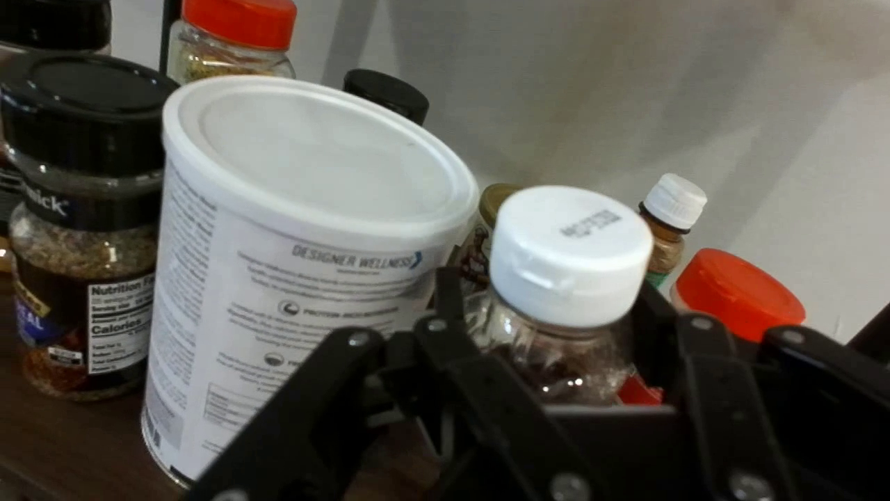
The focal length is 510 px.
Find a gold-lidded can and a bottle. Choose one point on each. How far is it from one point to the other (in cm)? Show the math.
Gold-lidded can: pixel (474, 252), depth ≈ 28.0 cm
Bottle: pixel (548, 321), depth ≈ 13.6 cm
Difference in the image plane ≈ 2.2 cm
Depth difference = 28.0 - 13.6 = 14.4 cm
Total distance = √(difference in the image plane² + depth difference²) = √(2.2² + 14.4²) = 14.6 cm
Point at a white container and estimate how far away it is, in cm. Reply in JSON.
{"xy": [322, 197], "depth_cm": 14.5}
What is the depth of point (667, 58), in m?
0.429
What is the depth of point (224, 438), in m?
0.180
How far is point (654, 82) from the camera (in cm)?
43.9
